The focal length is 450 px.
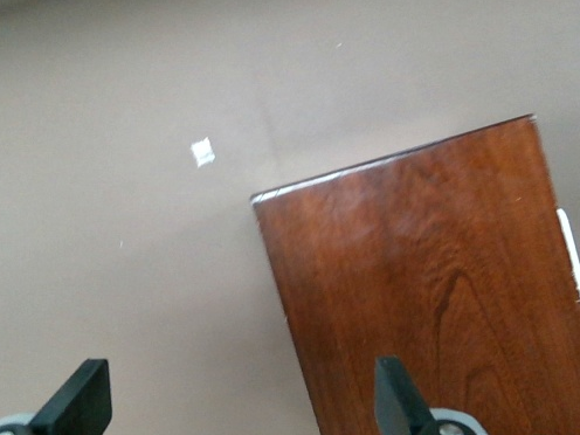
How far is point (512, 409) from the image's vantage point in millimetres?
413

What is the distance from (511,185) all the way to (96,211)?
1.621 ft

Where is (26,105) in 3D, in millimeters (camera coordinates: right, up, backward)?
(-355, 150, -585)

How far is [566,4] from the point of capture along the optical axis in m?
0.60

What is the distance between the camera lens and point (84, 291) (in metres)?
0.60

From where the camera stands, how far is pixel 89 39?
581 millimetres

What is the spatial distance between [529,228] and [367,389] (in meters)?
0.20

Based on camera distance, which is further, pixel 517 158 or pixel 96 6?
pixel 96 6

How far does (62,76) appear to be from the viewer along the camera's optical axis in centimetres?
58.4

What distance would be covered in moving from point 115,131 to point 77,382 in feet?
1.69

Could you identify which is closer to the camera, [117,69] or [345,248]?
[345,248]

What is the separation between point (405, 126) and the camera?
0.60m

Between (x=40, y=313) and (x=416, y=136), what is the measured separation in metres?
0.56

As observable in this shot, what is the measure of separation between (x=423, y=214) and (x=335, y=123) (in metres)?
0.24

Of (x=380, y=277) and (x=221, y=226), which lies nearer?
(x=380, y=277)

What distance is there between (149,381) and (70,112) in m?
0.38

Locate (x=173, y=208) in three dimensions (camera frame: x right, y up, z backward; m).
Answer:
(-0.156, 0.012, -0.600)

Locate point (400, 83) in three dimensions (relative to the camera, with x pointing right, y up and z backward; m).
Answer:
(0.144, 0.176, -0.597)

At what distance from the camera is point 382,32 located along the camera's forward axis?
592 millimetres

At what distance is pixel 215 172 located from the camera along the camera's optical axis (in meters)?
0.60

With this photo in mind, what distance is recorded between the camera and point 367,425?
0.41m
